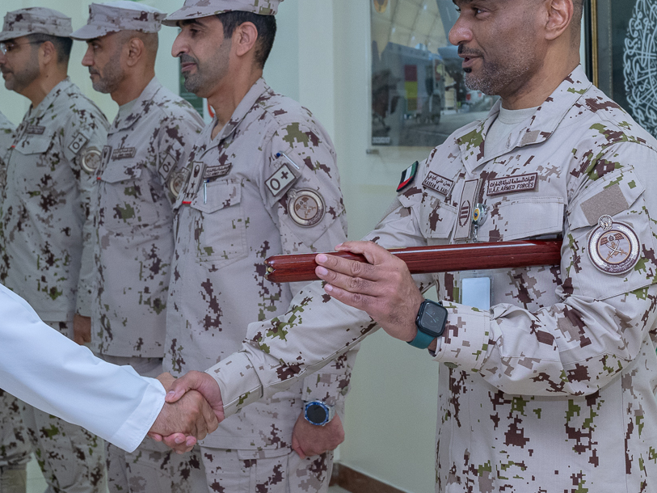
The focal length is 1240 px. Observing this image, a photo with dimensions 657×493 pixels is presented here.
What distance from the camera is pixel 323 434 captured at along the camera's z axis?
2.96 metres

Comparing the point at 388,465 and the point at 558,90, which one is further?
the point at 388,465

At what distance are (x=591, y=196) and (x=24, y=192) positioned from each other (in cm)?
315

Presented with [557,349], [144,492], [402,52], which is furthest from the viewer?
[402,52]

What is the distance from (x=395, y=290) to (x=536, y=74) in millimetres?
528

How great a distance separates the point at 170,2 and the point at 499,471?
18.2 ft

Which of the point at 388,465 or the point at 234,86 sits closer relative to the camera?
the point at 234,86

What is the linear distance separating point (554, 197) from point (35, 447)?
302 centimetres

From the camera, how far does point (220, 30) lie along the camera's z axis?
3321 mm

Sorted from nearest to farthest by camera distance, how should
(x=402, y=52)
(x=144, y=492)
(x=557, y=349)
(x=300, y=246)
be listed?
(x=557, y=349) < (x=300, y=246) < (x=144, y=492) < (x=402, y=52)

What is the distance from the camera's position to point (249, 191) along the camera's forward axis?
3108 millimetres

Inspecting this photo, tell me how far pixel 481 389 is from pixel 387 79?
337 centimetres

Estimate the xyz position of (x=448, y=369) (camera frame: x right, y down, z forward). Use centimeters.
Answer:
(22, 23, 234)

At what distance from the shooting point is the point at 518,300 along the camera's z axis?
227cm

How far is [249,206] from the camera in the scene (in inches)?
123

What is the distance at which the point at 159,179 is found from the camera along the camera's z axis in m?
3.93

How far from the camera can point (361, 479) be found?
19.2 ft

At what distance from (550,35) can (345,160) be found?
11.9 ft

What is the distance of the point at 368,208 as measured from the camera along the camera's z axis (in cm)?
574

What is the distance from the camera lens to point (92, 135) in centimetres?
452

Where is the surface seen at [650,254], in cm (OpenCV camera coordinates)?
(51, 1, 208)

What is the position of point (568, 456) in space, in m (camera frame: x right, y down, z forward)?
(0.40, 0.36, 2.18)

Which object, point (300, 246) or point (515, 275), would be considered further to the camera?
point (300, 246)
